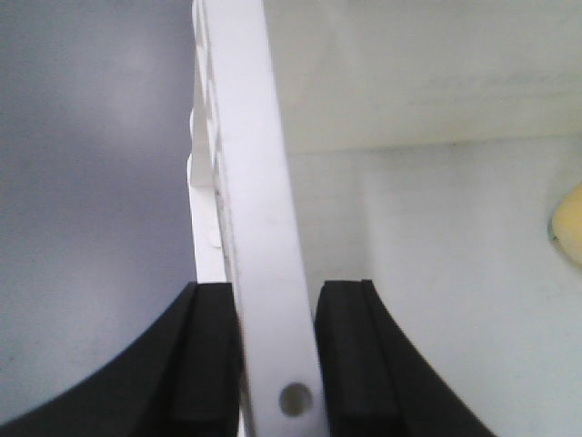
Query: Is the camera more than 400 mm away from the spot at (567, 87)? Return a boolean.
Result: false
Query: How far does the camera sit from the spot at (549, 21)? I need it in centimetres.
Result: about 22.7 cm
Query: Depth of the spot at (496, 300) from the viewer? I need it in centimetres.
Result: about 33.9 cm
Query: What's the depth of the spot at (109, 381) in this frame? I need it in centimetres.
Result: about 7.3 cm
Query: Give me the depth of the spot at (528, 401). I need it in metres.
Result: about 0.320 m
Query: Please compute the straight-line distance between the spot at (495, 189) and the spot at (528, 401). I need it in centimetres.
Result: about 15.8 cm
